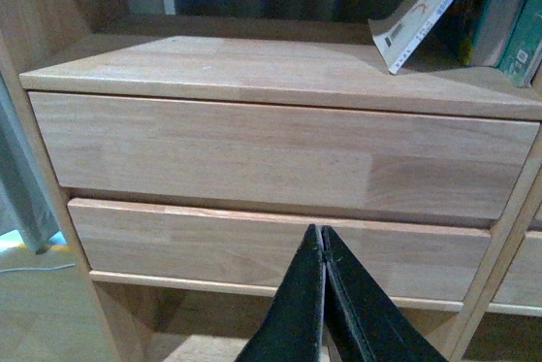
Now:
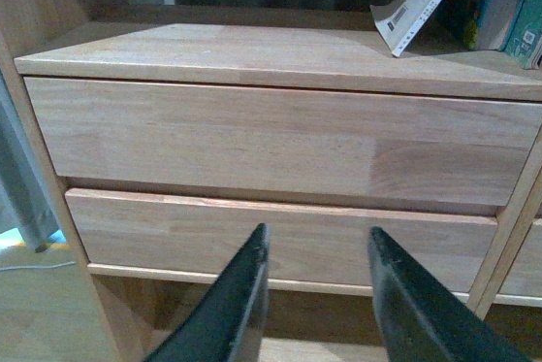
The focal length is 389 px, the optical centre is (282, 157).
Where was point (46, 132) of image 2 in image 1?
[49, 145]
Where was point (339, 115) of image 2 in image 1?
[337, 132]
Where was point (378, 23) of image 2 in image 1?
[376, 38]
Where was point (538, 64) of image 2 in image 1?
[531, 83]
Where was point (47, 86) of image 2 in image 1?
[51, 101]
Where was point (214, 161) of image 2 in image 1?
[214, 174]
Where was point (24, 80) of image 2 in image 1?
[29, 94]
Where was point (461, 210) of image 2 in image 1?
[455, 222]
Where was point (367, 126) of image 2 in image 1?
[364, 142]
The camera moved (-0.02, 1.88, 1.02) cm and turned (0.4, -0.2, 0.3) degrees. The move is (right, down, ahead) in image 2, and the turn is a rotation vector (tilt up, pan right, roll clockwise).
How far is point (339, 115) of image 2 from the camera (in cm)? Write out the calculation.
In image 1: (337, 132)
Lens distortion: small
Corrected for the turn = (337, 132) rotated by (-0.4, 0.2, -0.3) degrees = (338, 134)
Disparity in y = 134 - 115 = 19 px
Pixels from centre = 134 - 157 = -23 px
Depth = (focal length * move down - pixels from centre * move ahead) / disparity = (389 * 1.88 - (-23) * 1.02) / 19 = (731.32 - (-23.46)) / 19 = 754.78 / 19 = 39.7 cm
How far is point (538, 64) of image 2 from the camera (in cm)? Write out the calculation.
In image 1: (531, 83)
Lens distortion: small
Corrected for the turn = (531, 83) rotated by (-0.4, 0.2, -0.3) degrees = (532, 84)
Disparity in y = 84 - 64 = 20 px
Pixels from centre = 84 - 157 = -73 px
Depth = (focal length * move down - pixels from centre * move ahead) / disparity = (389 * 1.88 - (-73) * 1.02) / 20 = (731.32 - (-74.46)) / 20 = 805.78 / 20 = 40.3 cm
